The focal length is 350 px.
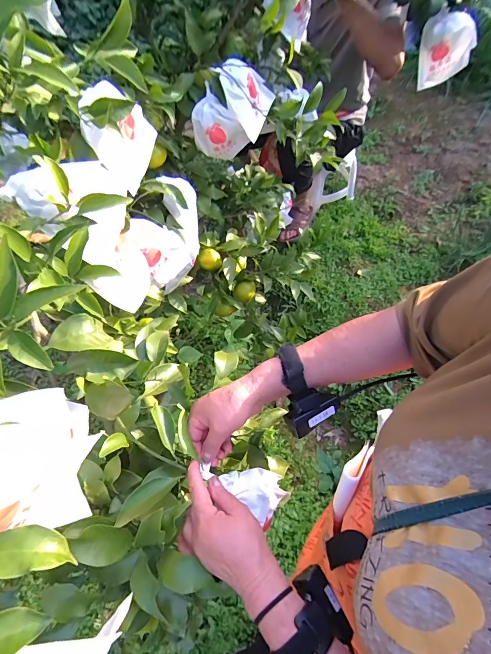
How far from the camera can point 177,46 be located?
2.855ft

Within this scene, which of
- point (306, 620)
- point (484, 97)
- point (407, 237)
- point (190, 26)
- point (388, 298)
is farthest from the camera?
point (484, 97)

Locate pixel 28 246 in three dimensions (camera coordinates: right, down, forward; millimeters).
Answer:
(-225, -81, 361)

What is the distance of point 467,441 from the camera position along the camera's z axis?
243 mm

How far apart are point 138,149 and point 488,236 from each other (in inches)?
59.27

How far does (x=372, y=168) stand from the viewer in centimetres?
186.1

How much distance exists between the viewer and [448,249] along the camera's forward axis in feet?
5.045

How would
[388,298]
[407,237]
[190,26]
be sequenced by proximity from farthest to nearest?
1. [407,237]
2. [388,298]
3. [190,26]

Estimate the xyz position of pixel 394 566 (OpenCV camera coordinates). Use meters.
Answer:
(0.110, 0.177, 0.245)

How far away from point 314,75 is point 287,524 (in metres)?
1.297

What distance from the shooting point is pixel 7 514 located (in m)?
0.260

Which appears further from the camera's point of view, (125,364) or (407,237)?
(407,237)

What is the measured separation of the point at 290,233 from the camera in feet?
5.130

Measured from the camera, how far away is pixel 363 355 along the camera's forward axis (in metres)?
0.404

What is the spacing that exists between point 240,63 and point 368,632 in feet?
3.285

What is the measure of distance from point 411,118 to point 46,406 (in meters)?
2.398

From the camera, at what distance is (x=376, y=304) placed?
1.395 m

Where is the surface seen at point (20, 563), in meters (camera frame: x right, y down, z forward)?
(-0.122, 0.129, 0.177)

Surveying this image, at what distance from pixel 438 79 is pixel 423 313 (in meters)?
1.079

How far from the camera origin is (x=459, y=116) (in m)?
2.019

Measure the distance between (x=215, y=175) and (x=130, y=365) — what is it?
2.997 ft

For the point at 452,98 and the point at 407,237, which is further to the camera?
the point at 452,98

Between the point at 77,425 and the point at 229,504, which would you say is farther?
the point at 77,425
